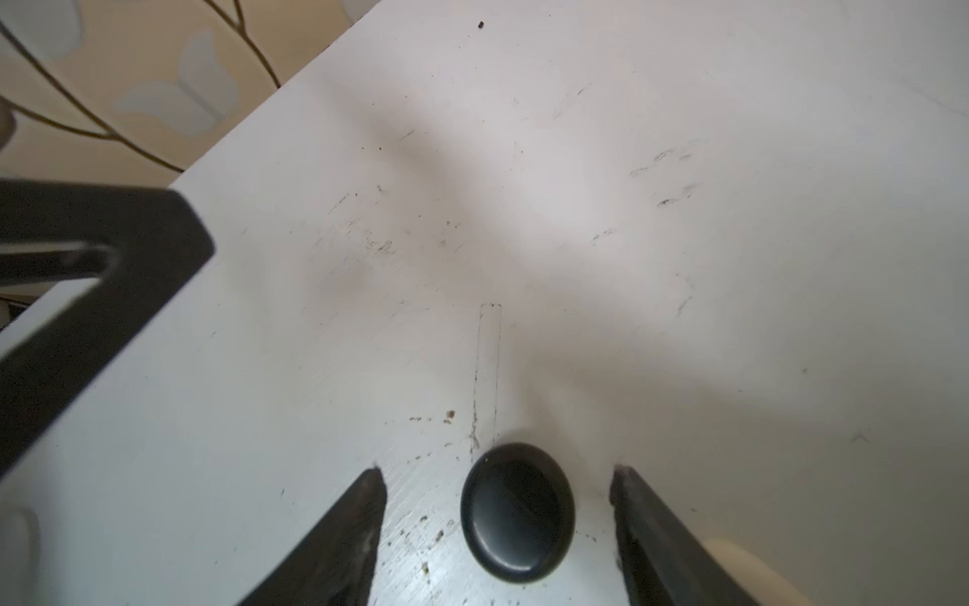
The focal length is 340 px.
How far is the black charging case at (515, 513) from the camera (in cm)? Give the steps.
True size ≈ 4.8 cm
Opposite edges: (460, 513), (575, 513)
Size in the image = 575 - 460 = 115 px
Distance from the camera = focal length * true size / size in the image = 340 * 4.8 / 115 = 14.2 cm
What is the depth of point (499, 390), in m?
0.176
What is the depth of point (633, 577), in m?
0.081
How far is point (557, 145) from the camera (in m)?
0.220
